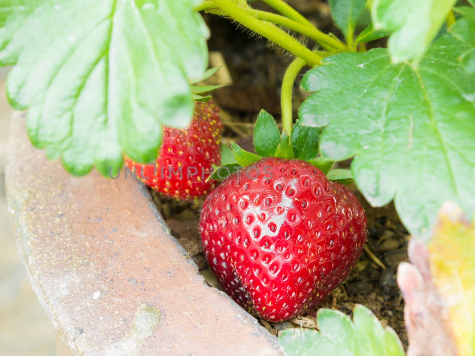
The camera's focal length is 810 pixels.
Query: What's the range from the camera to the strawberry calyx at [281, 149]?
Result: Estimated at 168 mm.
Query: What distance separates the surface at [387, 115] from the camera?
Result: 149 mm or so.
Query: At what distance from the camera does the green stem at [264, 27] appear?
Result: It's about 168 mm away.
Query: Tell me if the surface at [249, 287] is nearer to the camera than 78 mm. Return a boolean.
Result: false
